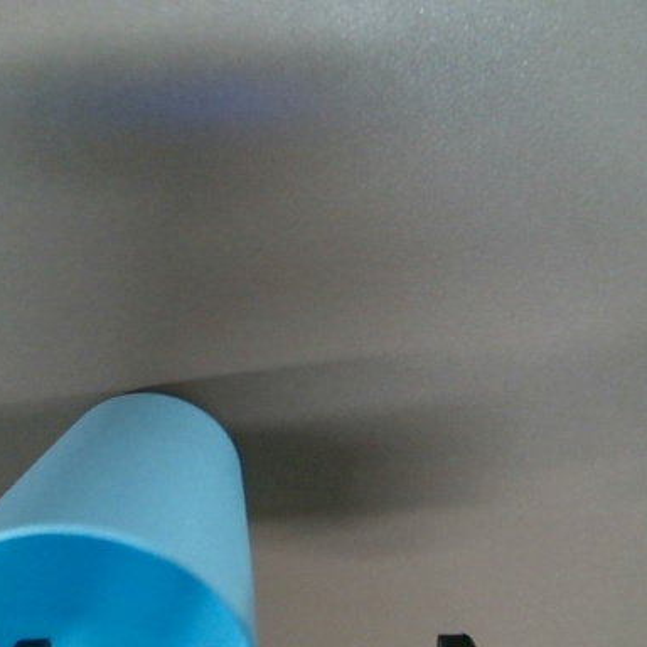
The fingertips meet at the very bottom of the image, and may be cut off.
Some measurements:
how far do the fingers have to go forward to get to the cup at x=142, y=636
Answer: 24 mm
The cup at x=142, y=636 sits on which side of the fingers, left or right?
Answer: Left
